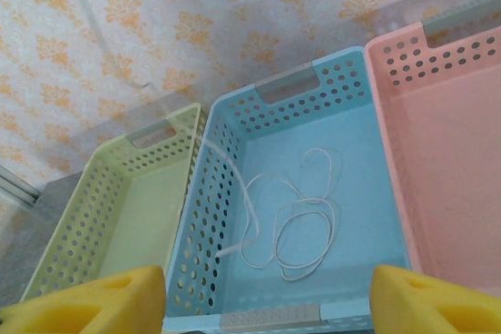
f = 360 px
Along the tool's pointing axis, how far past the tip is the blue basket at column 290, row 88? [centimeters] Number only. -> 37.3
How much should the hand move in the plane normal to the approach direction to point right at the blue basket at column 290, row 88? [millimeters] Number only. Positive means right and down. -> (30, 57)
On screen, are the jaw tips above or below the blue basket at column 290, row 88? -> below
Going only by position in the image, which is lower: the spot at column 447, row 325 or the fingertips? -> the spot at column 447, row 325
